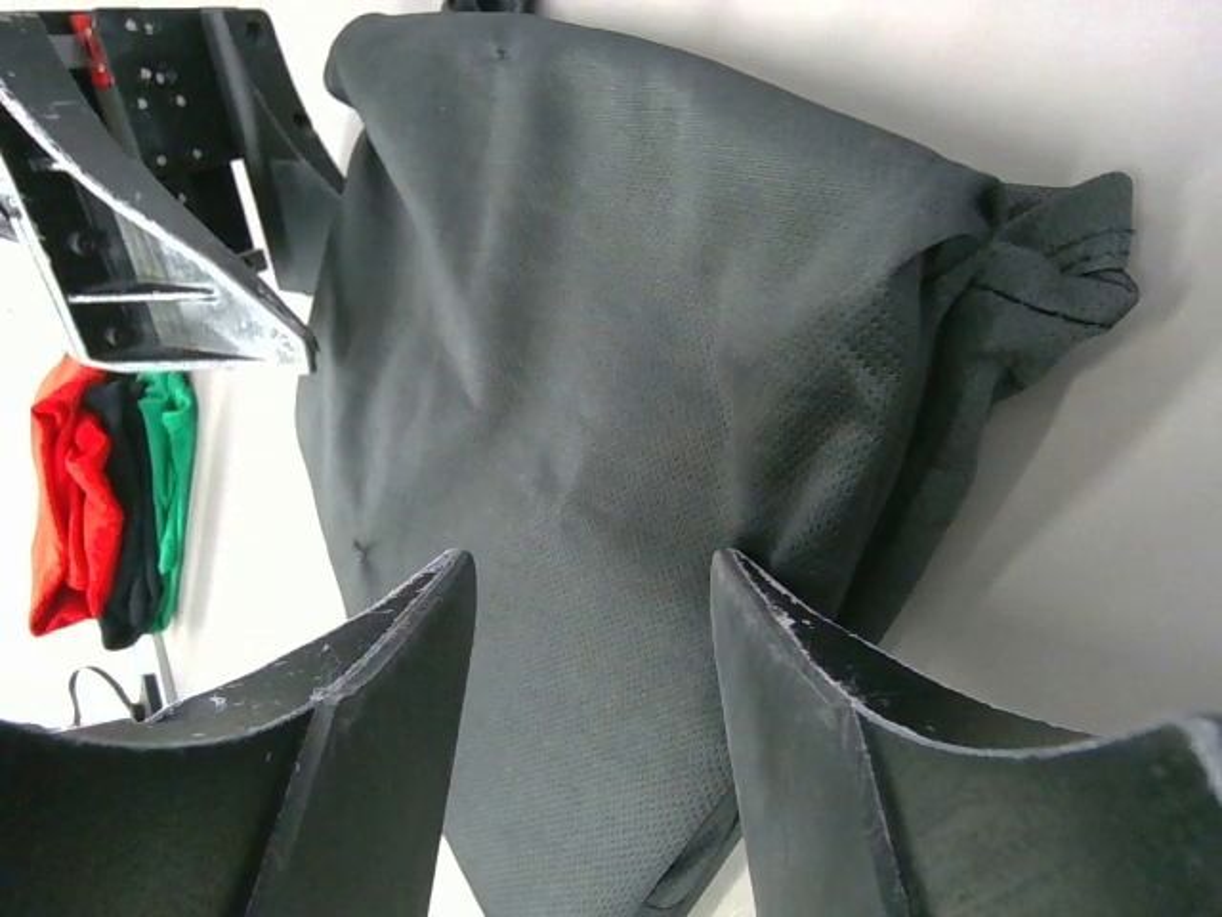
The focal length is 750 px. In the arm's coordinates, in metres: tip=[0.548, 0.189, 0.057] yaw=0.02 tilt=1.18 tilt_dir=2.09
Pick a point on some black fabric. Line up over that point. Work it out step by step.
Black fabric: at (655, 314)
Going straight down, the gripper lands at: (633, 564)
Error right in the picture ~ 0.007 m
Error up in the picture ~ 0.052 m
Picture right, in the arm's axes = (cos(yaw), sin(yaw)) = (cos(0.02), sin(0.02)) = (1.000, 0.020)
Picture up, in the arm's axes = (-sin(yaw), cos(yaw)) = (-0.020, 1.000)
Move = error right * picture right + error up * picture up = 0.007 * (1.000, 0.020) + 0.052 * (-0.020, 1.000) = (0.006, 0.052) m
New position = tip + move = (0.548, 0.189) + (0.006, 0.052) = (0.554, 0.241) m
Length of the move = sqrt(0.006**2 + 0.052**2) = 0.052 m
Already lined up (within 0.02 m)? 0.052 >= 0.02, so no
